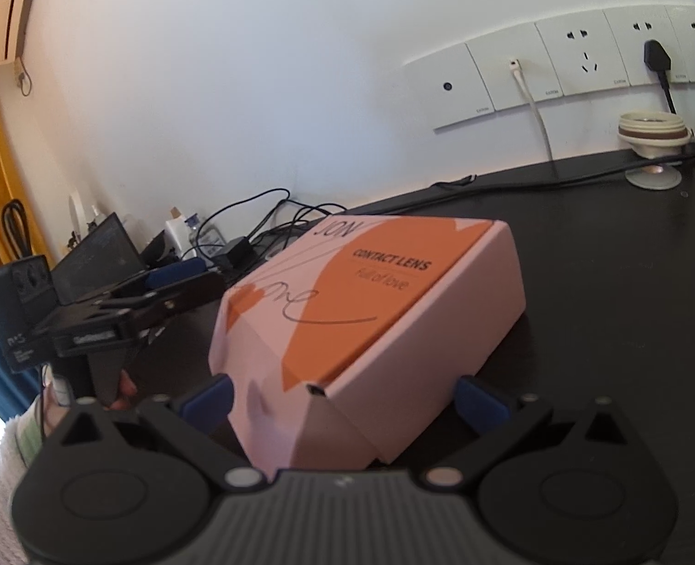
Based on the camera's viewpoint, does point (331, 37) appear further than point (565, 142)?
Yes

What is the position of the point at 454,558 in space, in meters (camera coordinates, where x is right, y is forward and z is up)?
(0.015, 0.035, -0.039)

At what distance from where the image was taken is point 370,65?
1.204 feet

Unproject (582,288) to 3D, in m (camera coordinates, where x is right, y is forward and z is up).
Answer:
(0.136, 0.163, -0.002)

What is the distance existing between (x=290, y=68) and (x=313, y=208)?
0.223 m

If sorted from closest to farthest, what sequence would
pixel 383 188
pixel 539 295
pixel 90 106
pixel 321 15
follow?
pixel 539 295 < pixel 321 15 < pixel 383 188 < pixel 90 106

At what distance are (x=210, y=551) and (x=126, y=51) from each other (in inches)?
35.21

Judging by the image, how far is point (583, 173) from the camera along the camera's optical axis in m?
0.262

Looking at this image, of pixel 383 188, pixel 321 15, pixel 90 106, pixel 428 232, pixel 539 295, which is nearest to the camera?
pixel 428 232

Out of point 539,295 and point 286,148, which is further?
point 286,148

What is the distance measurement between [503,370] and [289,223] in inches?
17.27

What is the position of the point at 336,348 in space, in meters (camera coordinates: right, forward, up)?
(-0.003, 0.112, -0.022)

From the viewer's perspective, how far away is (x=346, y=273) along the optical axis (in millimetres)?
159

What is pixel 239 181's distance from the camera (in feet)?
2.017

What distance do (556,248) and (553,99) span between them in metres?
0.211

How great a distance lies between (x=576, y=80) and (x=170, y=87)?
686 mm

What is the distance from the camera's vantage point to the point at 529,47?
25.7 cm

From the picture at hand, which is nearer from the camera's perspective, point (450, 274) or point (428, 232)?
point (450, 274)

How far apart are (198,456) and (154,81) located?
0.777 meters

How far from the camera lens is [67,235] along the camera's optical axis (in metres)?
1.133

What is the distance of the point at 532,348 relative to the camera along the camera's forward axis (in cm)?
15.2

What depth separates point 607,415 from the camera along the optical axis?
0.068 metres

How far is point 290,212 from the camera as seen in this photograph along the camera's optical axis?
0.597m
